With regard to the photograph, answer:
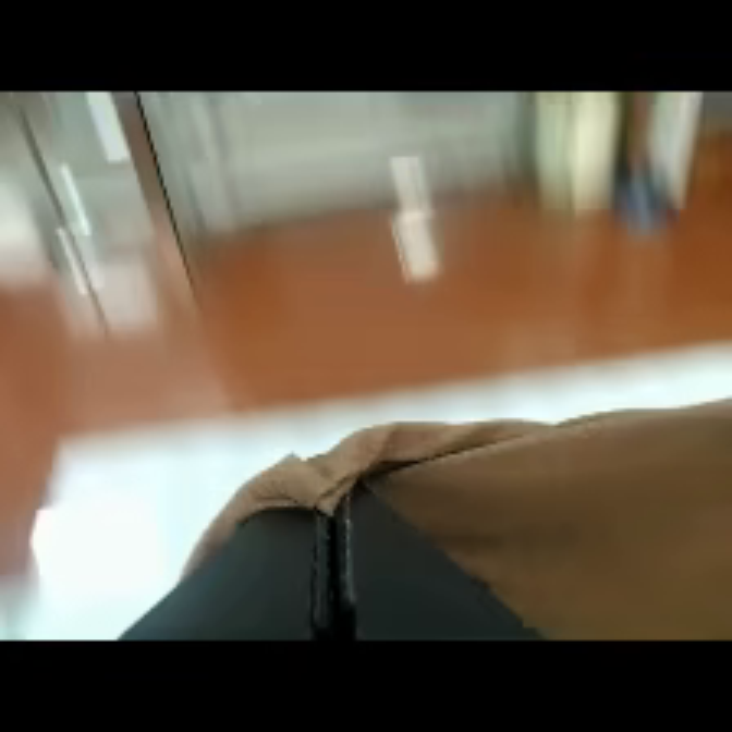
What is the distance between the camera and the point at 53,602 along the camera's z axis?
0.836 meters

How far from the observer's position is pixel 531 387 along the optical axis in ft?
3.221

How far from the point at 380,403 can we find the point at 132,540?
0.340 m

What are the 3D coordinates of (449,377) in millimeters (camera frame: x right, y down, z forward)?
(140, -1, 1018)

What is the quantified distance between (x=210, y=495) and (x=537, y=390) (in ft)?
1.373

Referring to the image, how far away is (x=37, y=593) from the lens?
2.780ft

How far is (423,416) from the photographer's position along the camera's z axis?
967mm

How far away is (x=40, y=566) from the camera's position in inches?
34.34

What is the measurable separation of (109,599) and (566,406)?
1.856 feet

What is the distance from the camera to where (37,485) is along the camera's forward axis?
0.959 metres

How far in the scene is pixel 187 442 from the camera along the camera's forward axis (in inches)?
38.62

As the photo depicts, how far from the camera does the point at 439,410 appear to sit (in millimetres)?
970

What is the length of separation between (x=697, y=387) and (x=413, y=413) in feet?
1.126

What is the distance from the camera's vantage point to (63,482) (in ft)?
3.146

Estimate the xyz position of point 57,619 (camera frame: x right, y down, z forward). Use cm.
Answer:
(-29.7, 25.2, 82.1)

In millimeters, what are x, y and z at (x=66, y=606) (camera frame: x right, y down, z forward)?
(-290, 241, 830)
